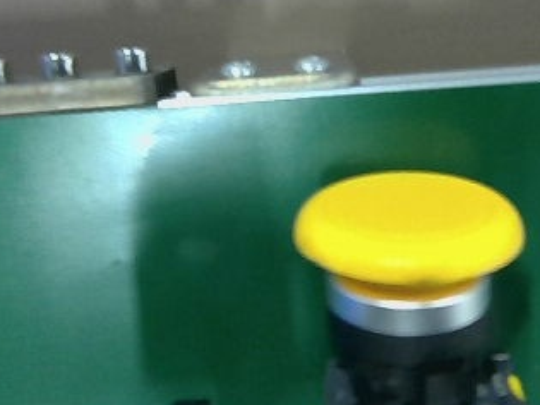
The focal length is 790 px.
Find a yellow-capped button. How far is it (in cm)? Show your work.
Position in the image: (415, 232)
Edges: (294, 233), (523, 233)
Size in the image = 523 - 294 = 229 px
True size ~ 4.3 cm
Depth = focal length * true size / size in the image = 790 * 4.3 / 229 = 14.8 cm
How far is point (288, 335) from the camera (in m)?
0.165
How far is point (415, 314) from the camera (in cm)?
13.9
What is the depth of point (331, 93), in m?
0.155
